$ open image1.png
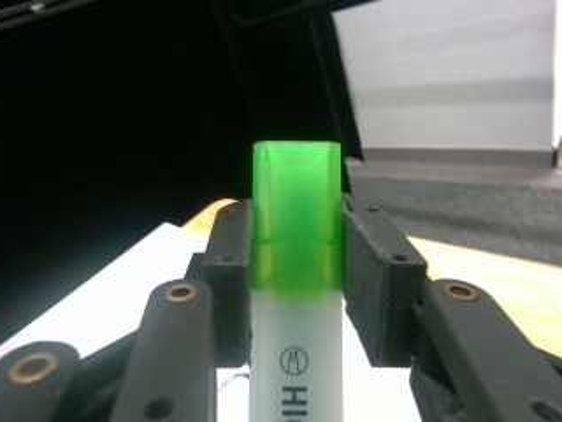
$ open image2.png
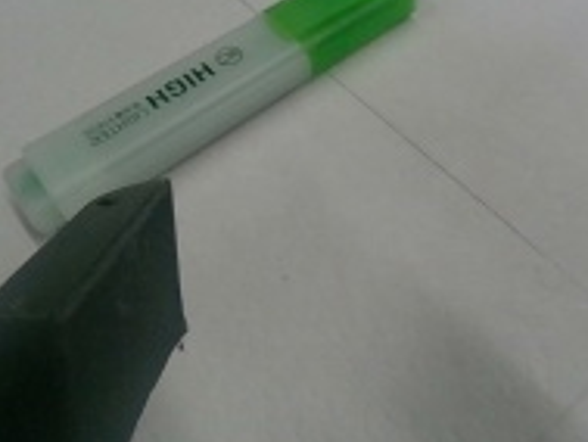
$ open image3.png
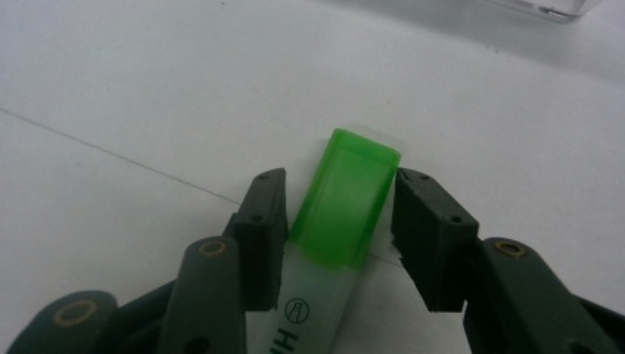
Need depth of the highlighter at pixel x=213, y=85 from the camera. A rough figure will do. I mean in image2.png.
7 in.
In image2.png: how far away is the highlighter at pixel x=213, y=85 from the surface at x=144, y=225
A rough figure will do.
4 in.
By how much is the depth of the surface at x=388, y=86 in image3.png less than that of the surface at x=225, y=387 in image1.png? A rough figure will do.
6 in.
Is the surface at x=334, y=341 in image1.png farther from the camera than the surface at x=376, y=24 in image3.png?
No.
